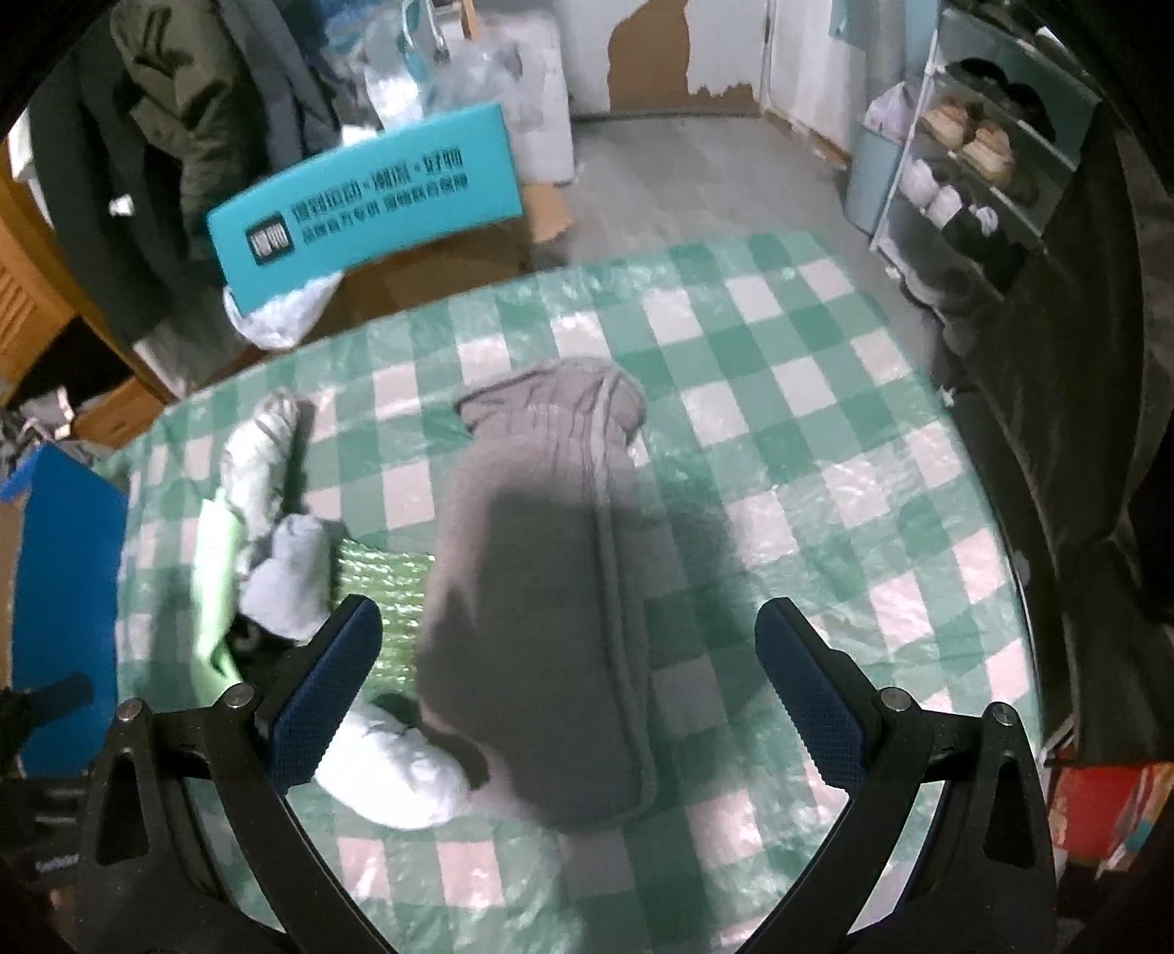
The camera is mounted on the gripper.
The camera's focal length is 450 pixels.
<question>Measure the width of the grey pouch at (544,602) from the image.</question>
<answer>around 0.095 m</answer>
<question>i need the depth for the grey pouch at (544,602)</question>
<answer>around 0.176 m</answer>
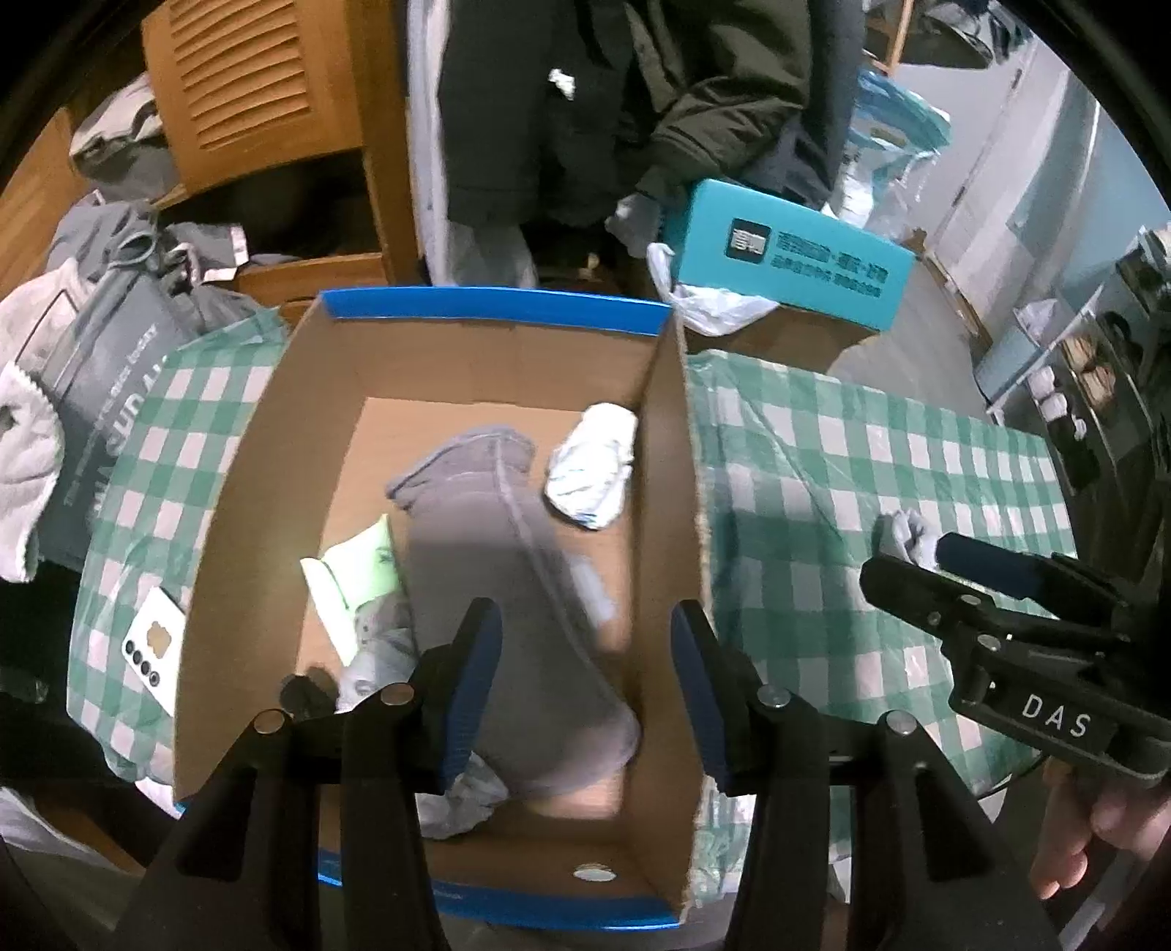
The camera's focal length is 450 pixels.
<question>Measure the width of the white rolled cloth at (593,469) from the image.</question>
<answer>around 0.050 m</answer>
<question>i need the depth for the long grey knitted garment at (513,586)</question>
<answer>around 0.229 m</answer>
